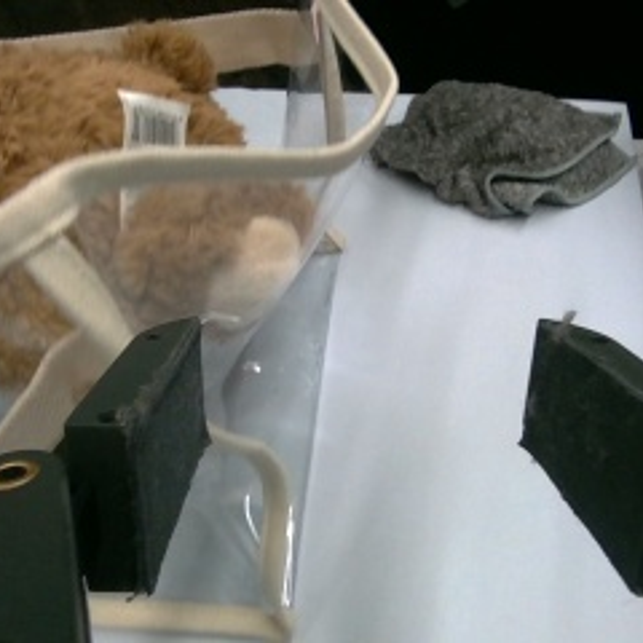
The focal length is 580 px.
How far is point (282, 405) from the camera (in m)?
0.318
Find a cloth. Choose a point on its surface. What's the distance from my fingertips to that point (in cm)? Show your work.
Where the fingertips would meet: at (366, 360), depth ≈ 11.4 cm
Cloth: at (496, 143), depth ≈ 41.9 cm
Forward = object depth - fingertip depth = 41.9 - 11.4 = 30.5 cm
Right of the fingertips ≈ 12.1 cm
Down from the fingertips ≈ -13.6 cm
Straight-line distance = √(forward² + right² + down²) = √(30.5² + 12.1² + (-13.6)²) = 35.5 cm
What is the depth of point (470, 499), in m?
0.273
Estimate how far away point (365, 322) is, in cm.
35.4
